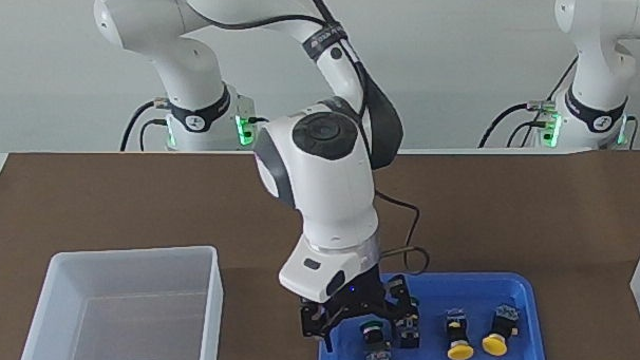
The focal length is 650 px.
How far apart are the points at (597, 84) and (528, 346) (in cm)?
57.8
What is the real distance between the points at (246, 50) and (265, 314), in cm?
103.4
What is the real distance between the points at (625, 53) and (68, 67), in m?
1.462
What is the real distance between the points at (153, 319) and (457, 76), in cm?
120.9
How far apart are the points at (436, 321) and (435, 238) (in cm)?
17.7
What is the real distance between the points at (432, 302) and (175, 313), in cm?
40.7
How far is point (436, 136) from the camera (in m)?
2.055
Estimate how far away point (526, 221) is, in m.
1.153
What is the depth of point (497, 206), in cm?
117.2
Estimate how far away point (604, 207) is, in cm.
117.0
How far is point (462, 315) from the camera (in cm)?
99.9
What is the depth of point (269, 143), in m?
0.732
